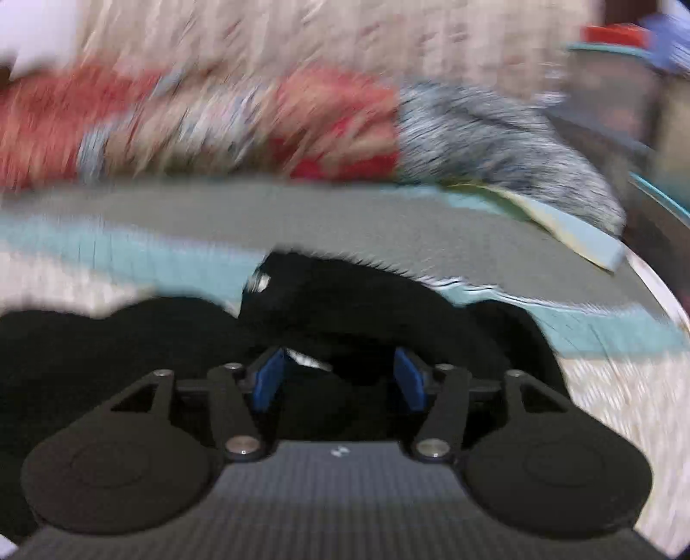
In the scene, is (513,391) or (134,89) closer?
(513,391)

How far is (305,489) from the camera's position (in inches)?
1.79

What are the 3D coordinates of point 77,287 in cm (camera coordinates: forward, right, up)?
(28.7, -30.6, -1.0)

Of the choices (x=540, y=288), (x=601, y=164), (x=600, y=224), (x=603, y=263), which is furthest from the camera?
(x=601, y=164)

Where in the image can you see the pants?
(367, 302)

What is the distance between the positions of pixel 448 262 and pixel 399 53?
38.02 inches

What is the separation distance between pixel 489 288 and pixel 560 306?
0.312 feet

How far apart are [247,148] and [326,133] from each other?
137 millimetres

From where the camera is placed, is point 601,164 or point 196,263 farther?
point 601,164

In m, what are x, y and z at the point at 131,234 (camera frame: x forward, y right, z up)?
(0.385, -0.292, 0.064)

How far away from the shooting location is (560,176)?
1.617ft

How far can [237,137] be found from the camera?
0.495m

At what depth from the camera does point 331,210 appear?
46.1 cm

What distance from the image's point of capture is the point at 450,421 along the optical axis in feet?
0.211

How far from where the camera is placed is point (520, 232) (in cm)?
44.8

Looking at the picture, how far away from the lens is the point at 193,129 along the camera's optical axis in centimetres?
49.3

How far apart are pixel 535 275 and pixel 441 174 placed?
26.8 centimetres

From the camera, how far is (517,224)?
0.472m
